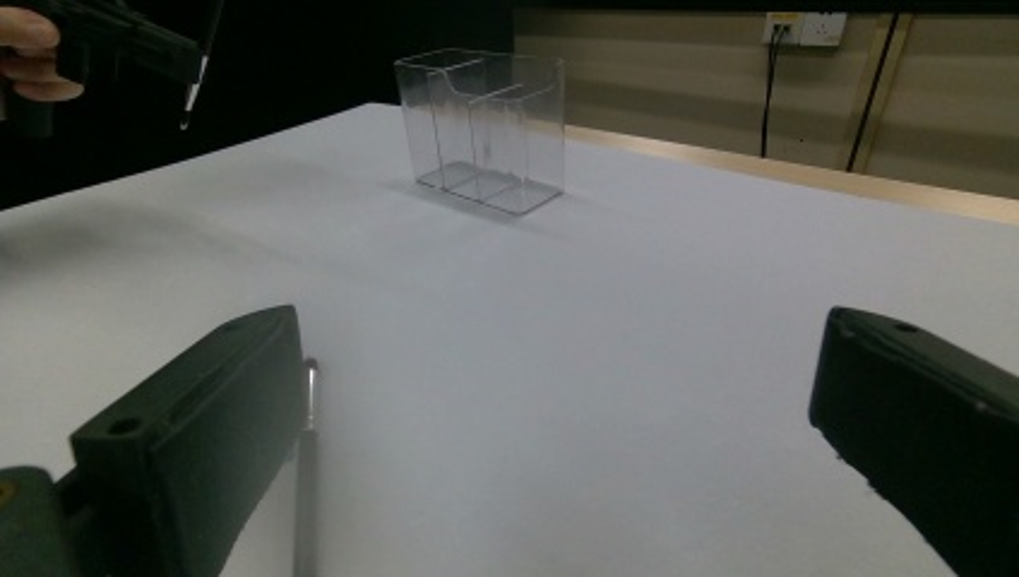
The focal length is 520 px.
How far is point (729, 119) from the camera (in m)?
1.41
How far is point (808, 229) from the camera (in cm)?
34.4
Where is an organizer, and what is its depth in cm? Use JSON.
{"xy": [479, 97], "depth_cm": 35.9}
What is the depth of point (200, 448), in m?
0.06
